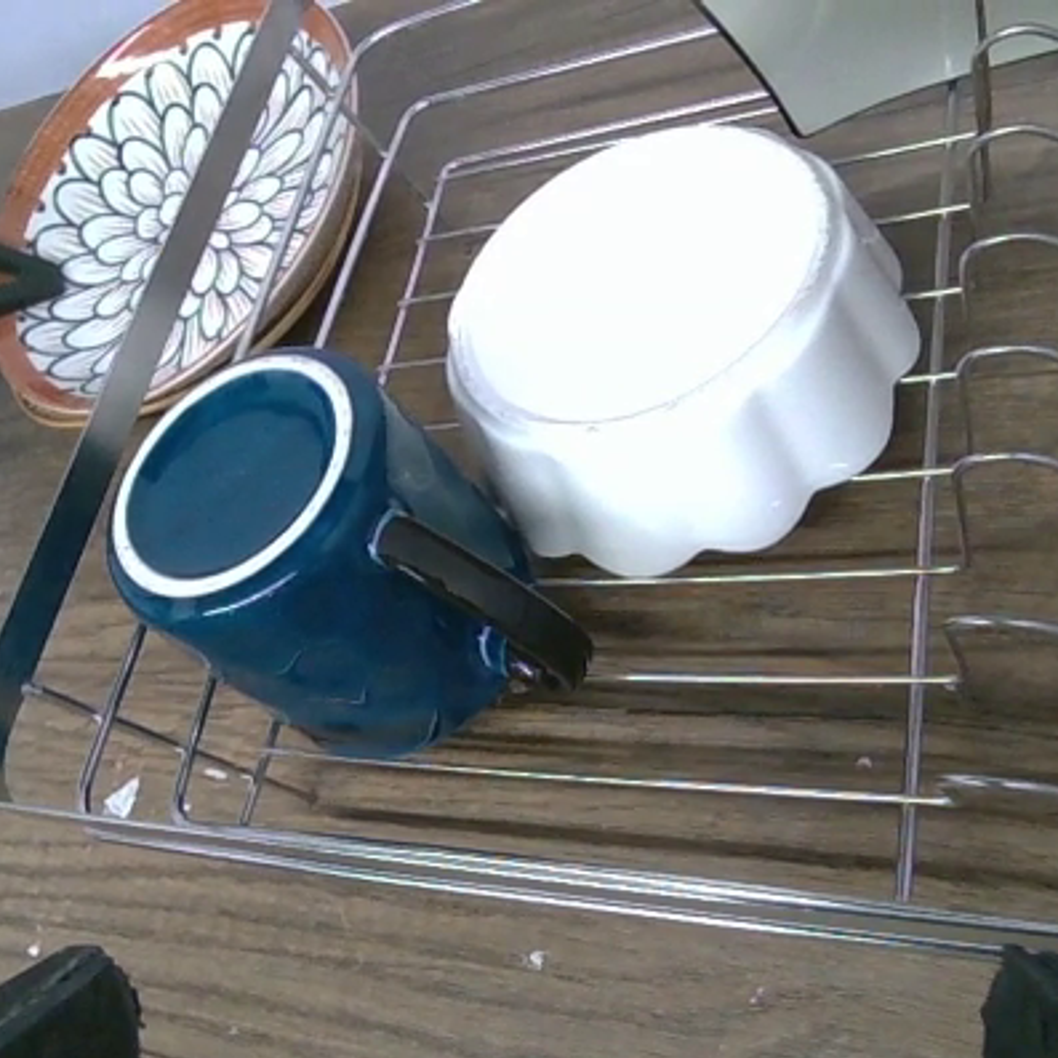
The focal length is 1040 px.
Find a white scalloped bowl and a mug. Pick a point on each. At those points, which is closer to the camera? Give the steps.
White scalloped bowl: pixel (683, 331), depth ≈ 26.9 cm
Mug: pixel (302, 539), depth ≈ 23.3 cm
Depths: 23.3 < 26.9
Closer: mug
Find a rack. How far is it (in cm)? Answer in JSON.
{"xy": [848, 726], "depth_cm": 28.3}
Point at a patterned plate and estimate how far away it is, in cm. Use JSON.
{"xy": [113, 158], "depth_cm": 50.9}
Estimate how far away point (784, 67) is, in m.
0.303
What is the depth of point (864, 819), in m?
0.271
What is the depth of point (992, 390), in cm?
30.7
